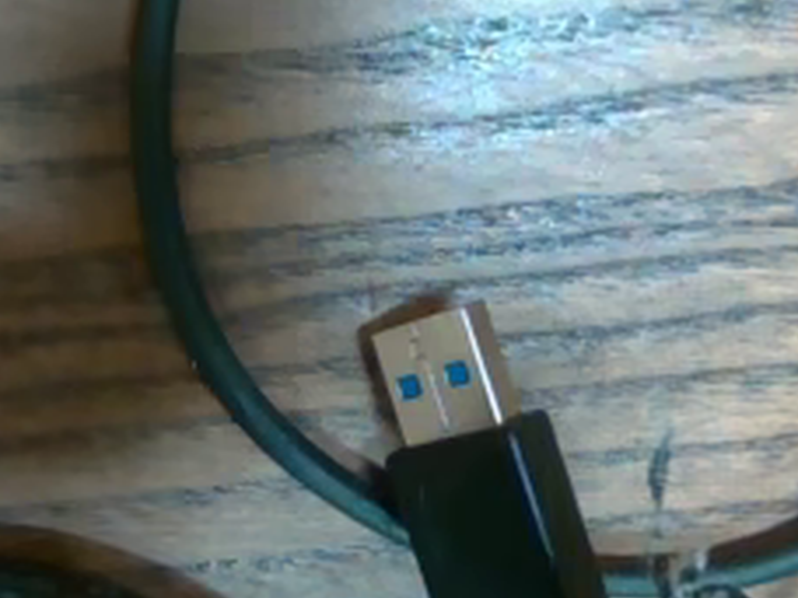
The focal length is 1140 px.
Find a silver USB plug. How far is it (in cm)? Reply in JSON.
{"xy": [446, 372], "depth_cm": 11.6}
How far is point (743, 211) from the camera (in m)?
0.123
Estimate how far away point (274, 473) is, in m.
0.120
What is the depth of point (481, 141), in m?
0.118
